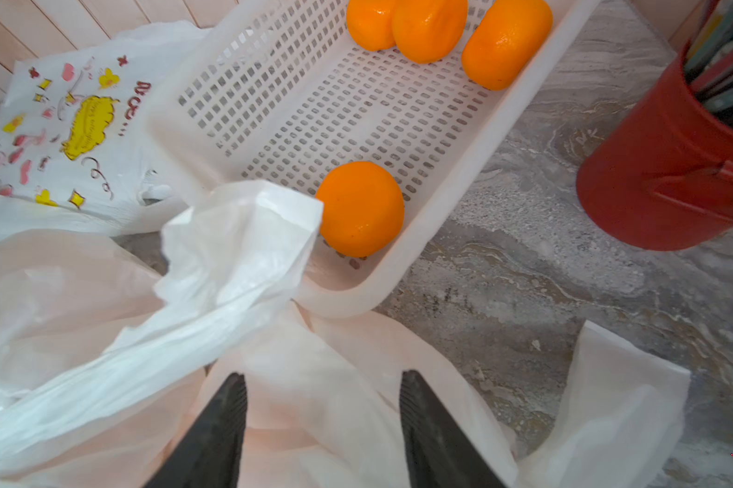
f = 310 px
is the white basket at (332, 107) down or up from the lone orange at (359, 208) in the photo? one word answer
Up.
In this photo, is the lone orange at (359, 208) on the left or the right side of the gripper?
Right.
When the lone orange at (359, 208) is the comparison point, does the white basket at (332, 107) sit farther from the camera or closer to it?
Farther.
